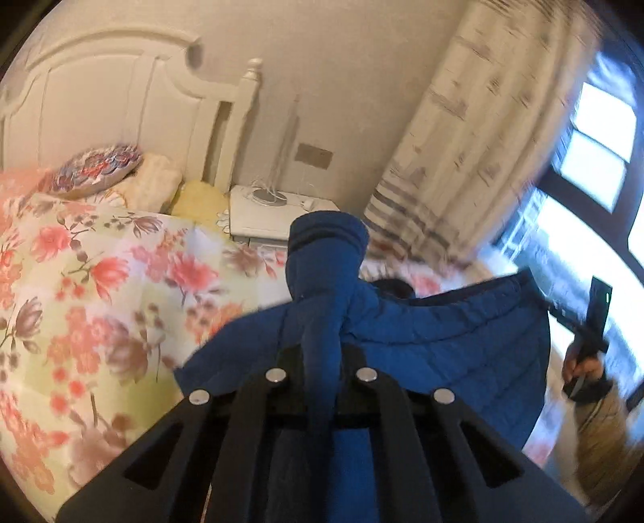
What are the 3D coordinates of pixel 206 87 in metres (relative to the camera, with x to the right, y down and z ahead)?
(-0.429, -0.659, 0.680)

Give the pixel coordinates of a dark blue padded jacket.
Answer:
(442,338)

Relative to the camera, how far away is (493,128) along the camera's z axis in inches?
24.33

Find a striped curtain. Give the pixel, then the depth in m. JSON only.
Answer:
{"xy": [463, 161], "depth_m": 0.746}

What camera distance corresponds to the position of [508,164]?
53.7cm

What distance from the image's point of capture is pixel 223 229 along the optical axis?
2.422ft

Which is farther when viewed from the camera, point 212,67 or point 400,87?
point 400,87

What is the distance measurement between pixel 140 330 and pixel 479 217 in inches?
32.13

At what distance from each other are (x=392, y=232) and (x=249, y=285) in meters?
0.797

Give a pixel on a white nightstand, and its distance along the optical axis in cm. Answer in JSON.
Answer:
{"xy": [273, 213], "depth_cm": 91.6}

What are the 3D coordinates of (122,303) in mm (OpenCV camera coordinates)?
(-210, 41, 199)

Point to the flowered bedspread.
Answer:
(92, 290)

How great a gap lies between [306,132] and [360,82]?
0.350 metres

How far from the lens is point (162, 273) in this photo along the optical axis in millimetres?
274

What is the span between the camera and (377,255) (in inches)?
40.71

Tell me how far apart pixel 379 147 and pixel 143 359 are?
1247mm

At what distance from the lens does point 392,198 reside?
0.976 meters

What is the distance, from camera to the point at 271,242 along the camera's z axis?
80.6 centimetres

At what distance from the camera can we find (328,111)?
94.1 cm

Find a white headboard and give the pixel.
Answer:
[100,101]

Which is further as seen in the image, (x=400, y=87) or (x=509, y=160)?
(x=400, y=87)

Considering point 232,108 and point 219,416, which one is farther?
point 232,108
